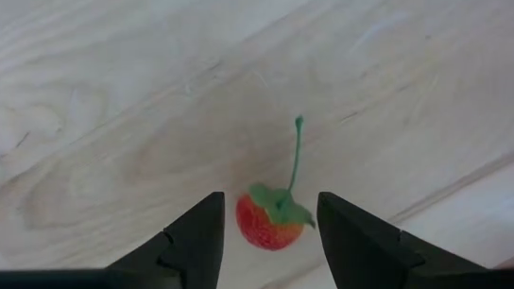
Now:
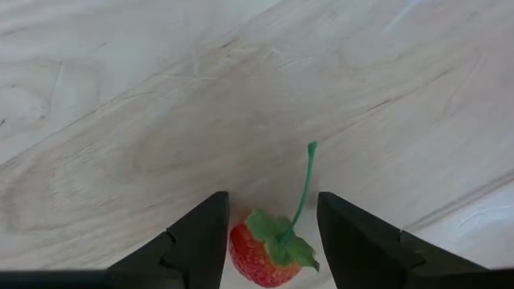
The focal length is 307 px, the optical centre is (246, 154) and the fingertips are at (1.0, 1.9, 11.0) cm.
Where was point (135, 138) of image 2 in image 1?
[137, 147]
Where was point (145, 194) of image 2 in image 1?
[146, 195]
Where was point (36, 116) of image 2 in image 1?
[54, 130]
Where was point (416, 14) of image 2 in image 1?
[377, 38]
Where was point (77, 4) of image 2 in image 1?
[88, 37]
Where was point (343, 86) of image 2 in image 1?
[316, 100]
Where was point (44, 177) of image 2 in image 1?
[60, 181]
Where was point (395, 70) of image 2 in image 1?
[361, 86]
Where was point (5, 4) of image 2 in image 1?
[30, 39]
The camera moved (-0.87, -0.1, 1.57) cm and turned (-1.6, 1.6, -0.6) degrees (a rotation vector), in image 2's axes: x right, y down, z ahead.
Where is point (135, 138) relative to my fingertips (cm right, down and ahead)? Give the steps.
Match in image 1: (137, 147)
Lens distortion: small
Without the rotation = (137, 147) rotated by (1.6, -1.6, 0.6) degrees = (127, 137)
Shift in x = 127 - 135 = -8 px, too small to triangulate
Estimated depth ≈ 10.3 cm
Right of the camera = (x - centre x) · depth / focal length = (135 - 246) · 10.3 / 307 = -3.7 cm
Down from the camera = (y - centre y) · depth / focal length = (138 - 154) · 10.3 / 307 = -0.5 cm
From the fingertips = (right, down, depth) - fingertips = (-3.7, -0.5, 10.3) - (1.0, 1.9, 11.0) = (-4.7, -2.4, -0.7) cm
Between the fingers? no
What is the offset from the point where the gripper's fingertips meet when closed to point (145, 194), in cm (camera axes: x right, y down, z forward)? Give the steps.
Match in image 1: (146, 195)
Lens distortion: small
Without the rotation = (146, 195) rotated by (1.6, -1.6, 0.6) degrees = (136, 186)
Shift in x = 136 - 145 = -9 px, too small to triangulate
Estimated depth ≈ 10.8 cm
Right of the camera = (x - centre x) · depth / focal length = (145 - 246) · 10.8 / 307 = -3.6 cm
Down from the camera = (y - centre y) · depth / focal length = (194 - 154) · 10.8 / 307 = 1.4 cm
From the fingertips = (right, down, depth) - fingertips = (-3.6, 1.4, 10.8) - (1.0, 1.9, 11.0) = (-4.6, -0.5, -0.2) cm
Between the fingers? maybe
